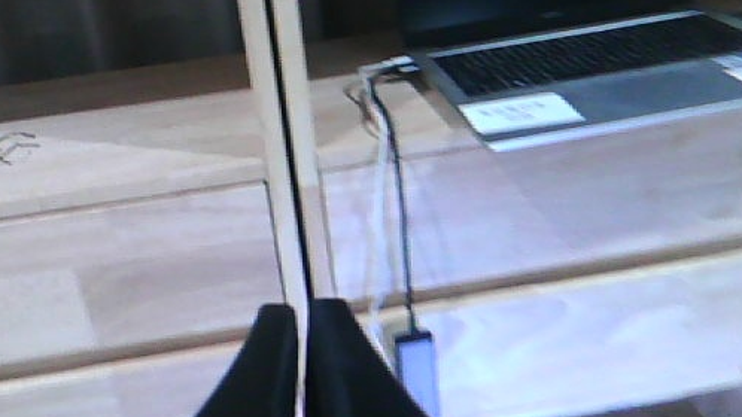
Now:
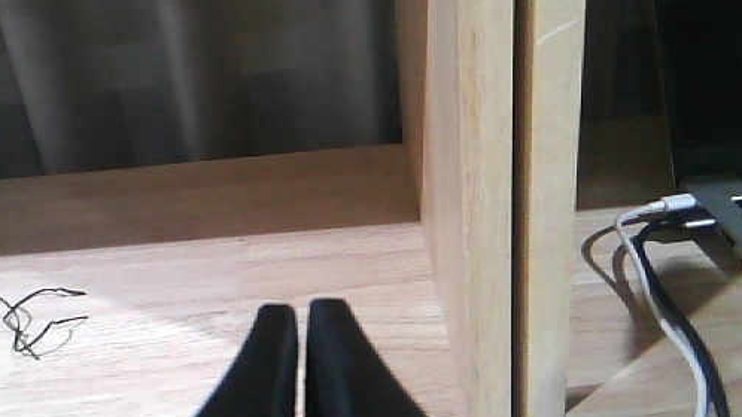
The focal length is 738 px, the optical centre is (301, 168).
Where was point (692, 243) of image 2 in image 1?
[406, 81]
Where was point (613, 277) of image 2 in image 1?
[358, 100]
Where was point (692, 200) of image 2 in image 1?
[408, 59]
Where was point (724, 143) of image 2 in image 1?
[433, 28]
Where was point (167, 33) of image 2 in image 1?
out of view
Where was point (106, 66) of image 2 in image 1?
[32, 10]
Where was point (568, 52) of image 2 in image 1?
out of view
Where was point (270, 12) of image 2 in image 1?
out of view
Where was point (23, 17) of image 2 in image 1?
out of view
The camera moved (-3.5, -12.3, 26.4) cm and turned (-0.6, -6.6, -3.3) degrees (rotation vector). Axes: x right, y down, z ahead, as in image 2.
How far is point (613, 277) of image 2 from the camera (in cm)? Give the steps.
Same point in image 1: (358, 100)
Lens distortion: small
With the camera's turn undone = (358, 100) rotated by (0.6, 6.6, 3.3) degrees = (449, 97)
Shift in y = 97 - 277 = -180 px
Pixels from centre = 97 - 168 = -71 px
Depth = (focal length · move down - pixels from centre · move ahead) / shift = (738 · (-12.3) - (-71) · 26.4) / (-180) = (-9077.4 - (-1874.4)) / (-180) = -7203 / (-180) = 40.0 cm
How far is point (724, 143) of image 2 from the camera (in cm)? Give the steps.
Same point in image 1: (433, 28)
Lens distortion: small
With the camera's turn undone = (433, 28) rotated by (0.6, 6.6, 3.3) degrees = (532, 26)
Shift in x = 532 - 724 = -192 px
Pixels from centre = 532 - 301 = 231 px
Depth = (focal length · move right - pixels from centre · move ahead) / shift = (738 · (-3.5) - 231 · 26.4) / (-192) = (-2583 - 6098.4) / (-192) = -8681.4 / (-192) = 45.2 cm
